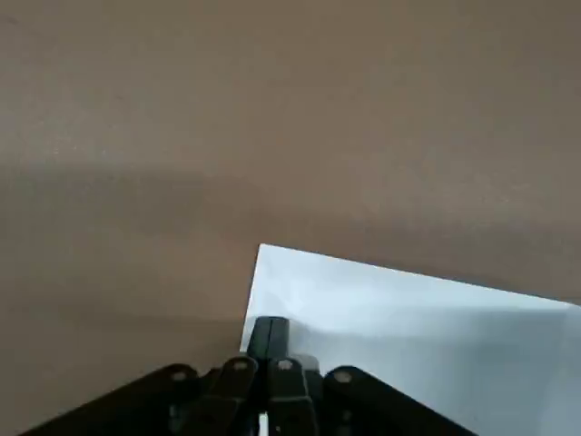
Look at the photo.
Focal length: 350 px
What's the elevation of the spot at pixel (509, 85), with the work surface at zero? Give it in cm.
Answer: Its height is 0.0 centimeters.
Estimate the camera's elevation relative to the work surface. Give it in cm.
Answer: The camera is at 15.4 centimeters.
